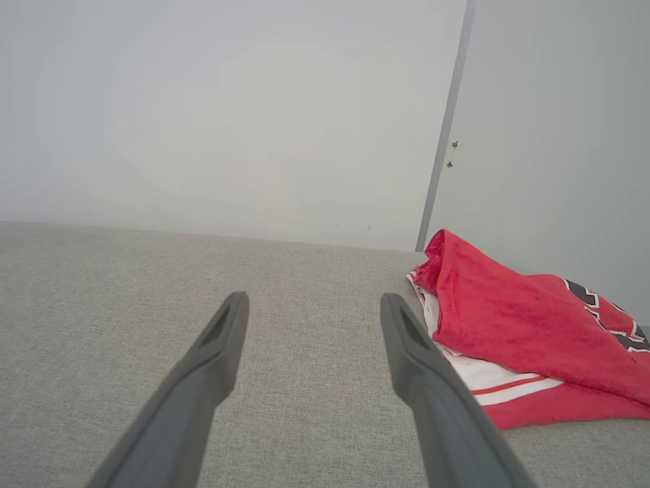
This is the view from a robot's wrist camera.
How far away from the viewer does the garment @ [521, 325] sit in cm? 29.7 cm
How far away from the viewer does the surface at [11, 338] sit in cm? 26.6 cm
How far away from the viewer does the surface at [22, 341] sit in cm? 26.3 cm
